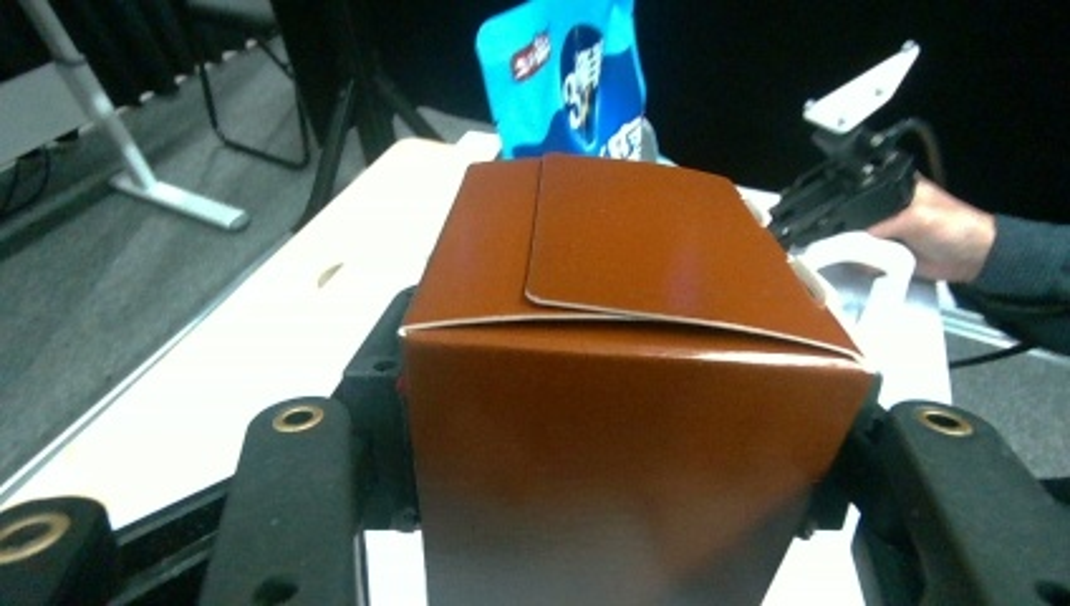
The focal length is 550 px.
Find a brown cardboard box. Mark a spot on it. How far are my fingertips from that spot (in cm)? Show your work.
Where the fingertips would meet: at (584, 313), depth ~ 11.2 cm
Brown cardboard box: at (639, 380), depth ~ 6.6 cm
Forward = object depth - fingertip depth = 6.6 - 11.2 = -4.6 cm
Right of the fingertips ~ 0.3 cm
Down from the fingertips ~ 0.7 cm
Straight-line distance = sqrt(forward**2 + right**2 + down**2) = sqrt((-4.6)**2 + 0.3**2 + 0.7**2) = 4.7 cm
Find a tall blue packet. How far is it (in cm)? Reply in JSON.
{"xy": [556, 46], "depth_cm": 27.0}
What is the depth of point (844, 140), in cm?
40.2
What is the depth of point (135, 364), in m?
1.196
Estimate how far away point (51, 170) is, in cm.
171.8
